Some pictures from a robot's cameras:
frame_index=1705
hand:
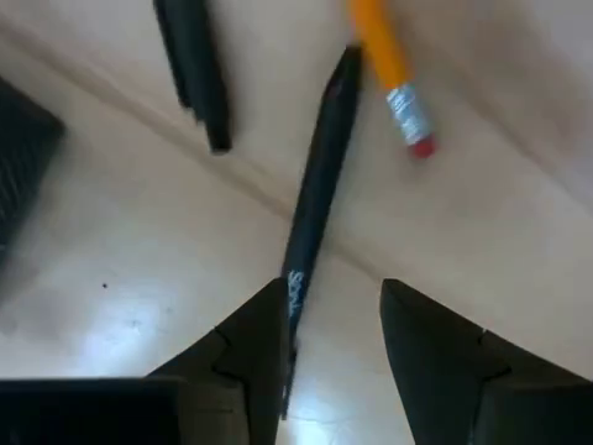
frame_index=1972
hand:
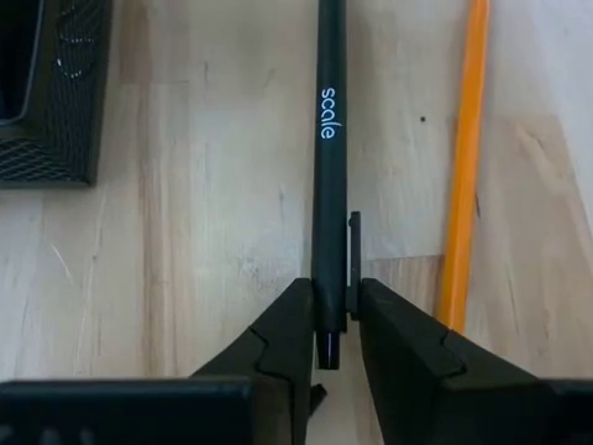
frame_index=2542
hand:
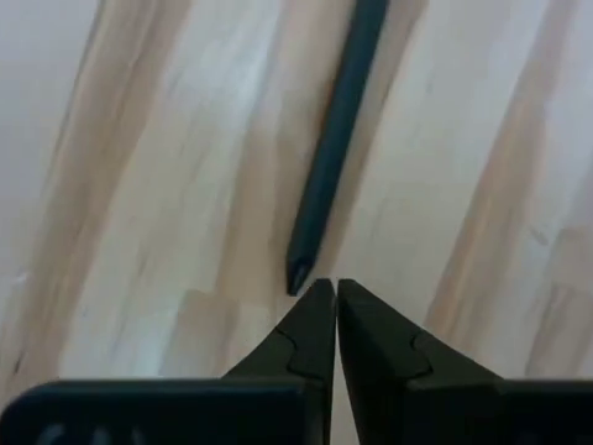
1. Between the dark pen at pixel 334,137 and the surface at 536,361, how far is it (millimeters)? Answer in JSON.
{"result_mm": 136}
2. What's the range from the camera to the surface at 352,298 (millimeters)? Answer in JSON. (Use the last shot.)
{"result_mm": 90}
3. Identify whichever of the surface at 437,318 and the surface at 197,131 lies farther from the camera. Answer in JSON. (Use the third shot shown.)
{"result": "surface at 437,318"}
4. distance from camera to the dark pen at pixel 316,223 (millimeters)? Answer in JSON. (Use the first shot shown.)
{"result_mm": 121}
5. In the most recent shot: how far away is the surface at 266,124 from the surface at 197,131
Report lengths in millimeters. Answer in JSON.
{"result_mm": 20}
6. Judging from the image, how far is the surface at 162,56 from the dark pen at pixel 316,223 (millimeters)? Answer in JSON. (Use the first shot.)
{"result_mm": 65}
